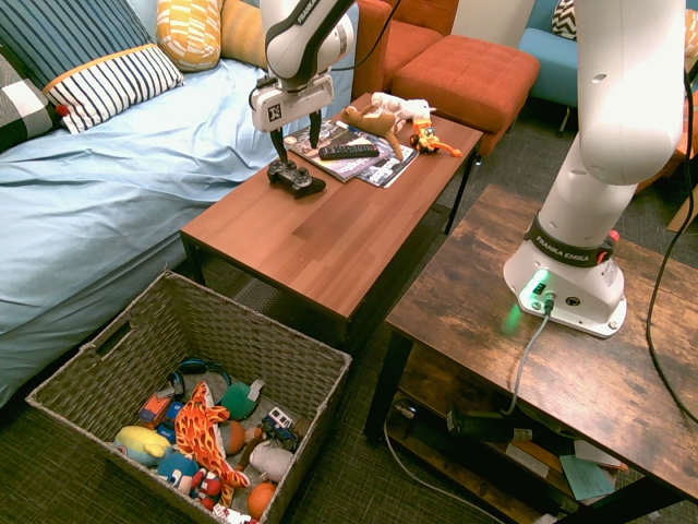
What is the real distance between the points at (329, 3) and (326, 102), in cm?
33.3
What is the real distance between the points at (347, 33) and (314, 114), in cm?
22.8
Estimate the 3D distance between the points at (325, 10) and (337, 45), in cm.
11.2
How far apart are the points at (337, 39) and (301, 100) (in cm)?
19.0
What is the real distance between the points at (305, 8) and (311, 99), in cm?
28.3
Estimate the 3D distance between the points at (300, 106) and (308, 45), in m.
0.24
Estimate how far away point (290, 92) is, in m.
0.86
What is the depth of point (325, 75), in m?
0.90
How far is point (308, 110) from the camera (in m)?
0.93
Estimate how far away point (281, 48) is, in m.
0.68
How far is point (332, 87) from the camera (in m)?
0.93
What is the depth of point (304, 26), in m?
0.65
